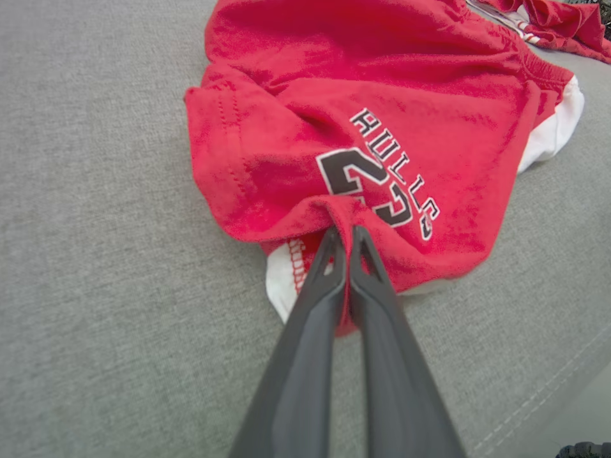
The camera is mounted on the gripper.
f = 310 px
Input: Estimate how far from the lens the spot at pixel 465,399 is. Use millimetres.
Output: I'd estimate 119mm.
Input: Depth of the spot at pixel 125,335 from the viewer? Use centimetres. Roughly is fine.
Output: I'd estimate 11cm.
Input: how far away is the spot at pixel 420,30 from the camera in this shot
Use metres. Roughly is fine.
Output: Somewhere near 0.18m.
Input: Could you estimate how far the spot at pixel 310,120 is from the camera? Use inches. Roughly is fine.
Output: Depth: 5in.
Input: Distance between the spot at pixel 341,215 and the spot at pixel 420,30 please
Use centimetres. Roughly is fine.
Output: Roughly 16cm.
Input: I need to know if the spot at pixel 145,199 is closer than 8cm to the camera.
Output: No.
